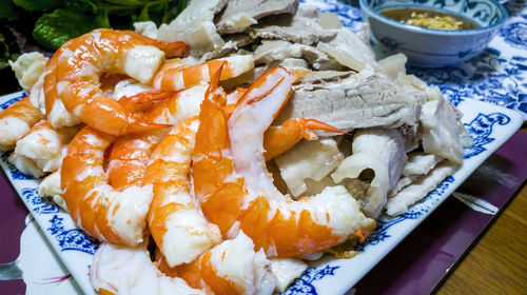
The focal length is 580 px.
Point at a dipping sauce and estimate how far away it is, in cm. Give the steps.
Location: (429, 18)
Edges: (379, 12), (479, 25)
Size in pixels = √((479 - 379)² + (25 - 12)²) = 101 px
True size ≈ 8.0 cm
Depth = focal length · true size / size in pixels = 580 · 8.0 / 101 = 45.9 cm
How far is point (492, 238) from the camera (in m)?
0.292
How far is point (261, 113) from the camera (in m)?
0.250
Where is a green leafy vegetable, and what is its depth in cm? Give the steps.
Location: (61, 27)
Edges: (33, 35), (94, 19)
Size in pixels = √((94 - 33)² + (35 - 19)²) = 63 px
True size ≈ 4.9 cm
Depth = focal length · true size / size in pixels = 580 · 4.9 / 63 = 45.1 cm
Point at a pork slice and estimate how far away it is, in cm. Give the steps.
Location: (356, 102)
Edges: (288, 102), (423, 101)
Size in pixels = √((423 - 288)² + (102 - 101)²) = 135 px
True size ≈ 6.3 cm
Depth = focal length · true size / size in pixels = 580 · 6.3 / 135 = 27.1 cm
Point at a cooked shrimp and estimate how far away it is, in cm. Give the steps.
Location: (253, 185)
Edges: (205, 101), (316, 251)
Size in pixels = √((316 - 205)² + (251 - 101)²) = 187 px
True size ≈ 7.7 cm
Depth = focal length · true size / size in pixels = 580 · 7.7 / 187 = 23.9 cm
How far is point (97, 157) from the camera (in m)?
0.270
